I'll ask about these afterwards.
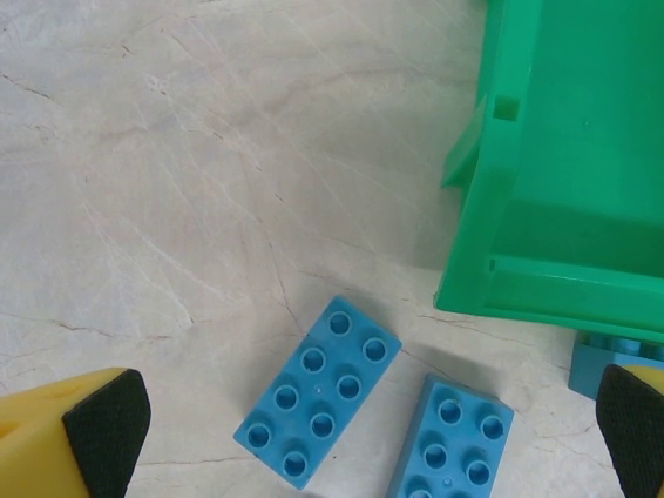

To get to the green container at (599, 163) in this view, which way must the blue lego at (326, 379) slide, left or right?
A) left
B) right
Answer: B
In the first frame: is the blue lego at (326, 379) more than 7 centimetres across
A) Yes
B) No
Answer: B
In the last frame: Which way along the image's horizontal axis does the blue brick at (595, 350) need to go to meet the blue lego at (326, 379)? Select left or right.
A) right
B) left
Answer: B
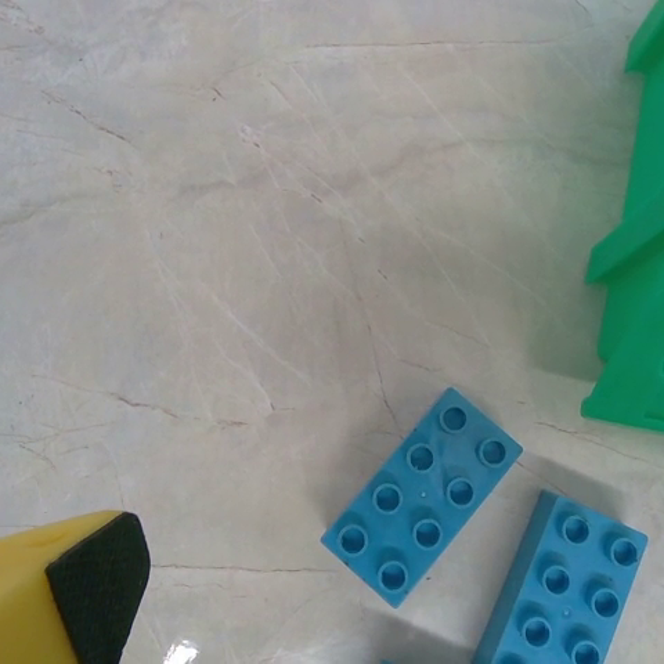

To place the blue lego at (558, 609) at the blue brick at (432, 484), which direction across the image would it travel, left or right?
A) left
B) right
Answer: A
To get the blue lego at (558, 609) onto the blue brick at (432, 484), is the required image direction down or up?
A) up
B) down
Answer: A
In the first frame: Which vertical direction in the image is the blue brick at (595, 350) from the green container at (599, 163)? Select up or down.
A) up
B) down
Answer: B
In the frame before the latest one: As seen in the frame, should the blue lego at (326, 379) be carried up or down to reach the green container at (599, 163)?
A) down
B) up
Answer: B
